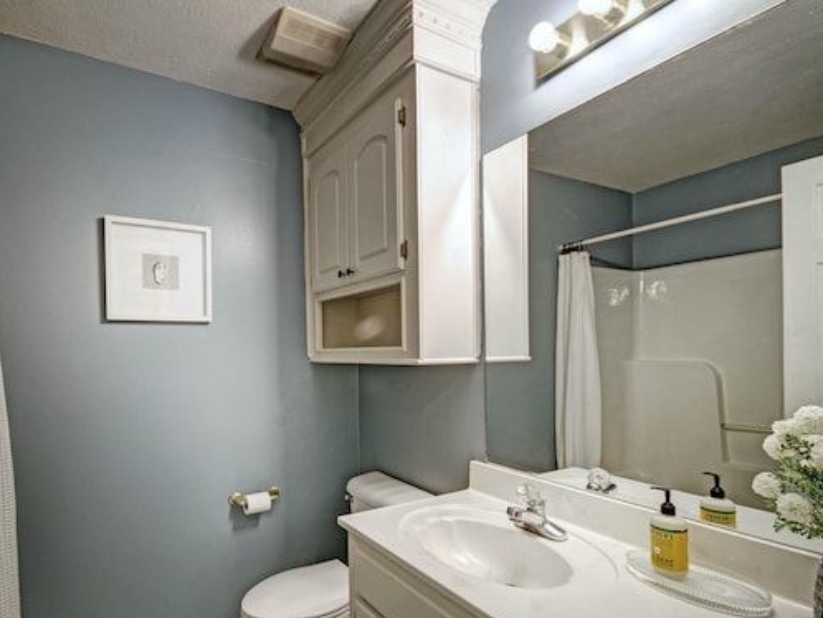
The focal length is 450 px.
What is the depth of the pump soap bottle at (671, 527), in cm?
89.5
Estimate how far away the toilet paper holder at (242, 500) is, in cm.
186.3
